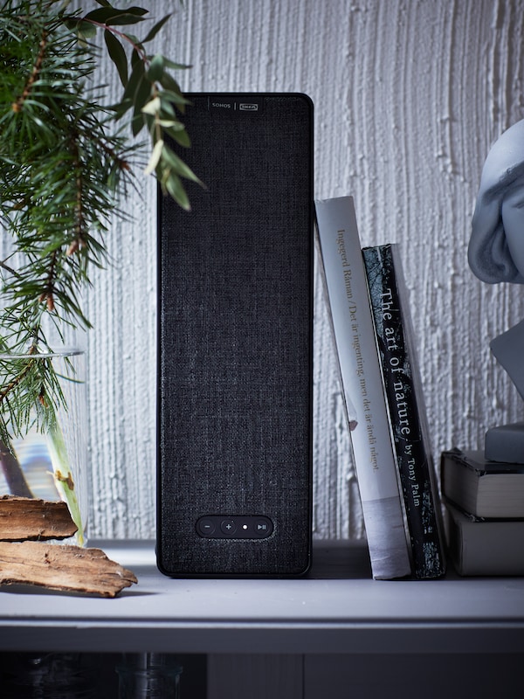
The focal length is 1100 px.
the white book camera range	71 cm
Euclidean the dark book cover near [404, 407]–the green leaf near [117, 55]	29 cm
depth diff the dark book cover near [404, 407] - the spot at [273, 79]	-21 cm
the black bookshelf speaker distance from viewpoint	71 cm
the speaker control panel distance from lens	71 cm
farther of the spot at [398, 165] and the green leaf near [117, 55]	the spot at [398, 165]
